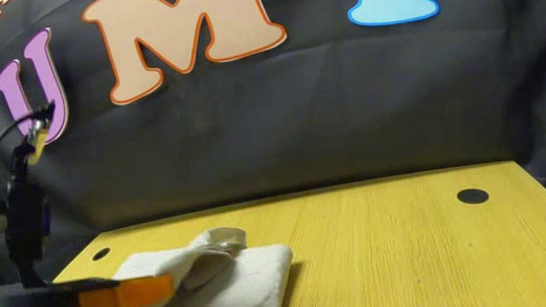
What is the direct line distance between the spot at x=197, y=24 and the spot at x=295, y=87 in m?

0.250

Is the spot at x=295, y=87 nearer the camera than the spot at x=90, y=189, or is it the reverse?

spot at x=295, y=87

Along the viewing direction, how far away is the spot at x=197, y=24 in m?

0.584

What's the extra depth of the spot at x=347, y=4 beyond the spot at x=311, y=269 in m?

0.130

